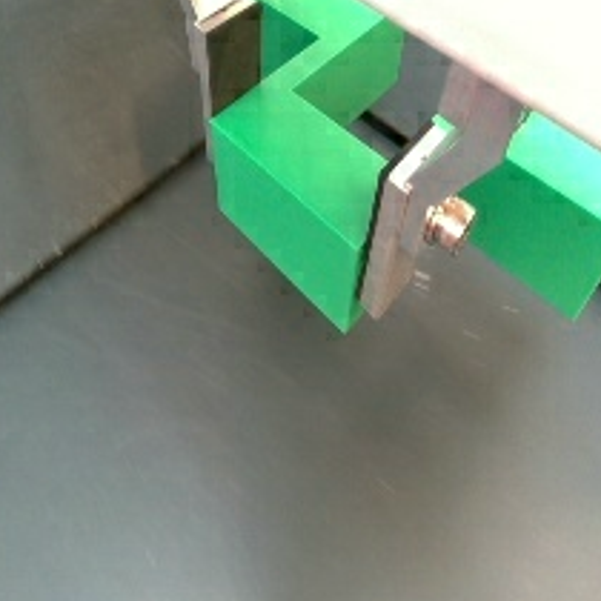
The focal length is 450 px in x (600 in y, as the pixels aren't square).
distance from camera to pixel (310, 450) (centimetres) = 18.8
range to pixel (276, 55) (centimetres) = 20.9
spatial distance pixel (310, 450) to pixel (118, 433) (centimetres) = 8.1
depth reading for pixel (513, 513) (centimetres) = 18.1
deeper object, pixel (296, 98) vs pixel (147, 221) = pixel (147, 221)
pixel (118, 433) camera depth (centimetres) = 18.6
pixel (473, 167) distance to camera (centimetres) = 10.3
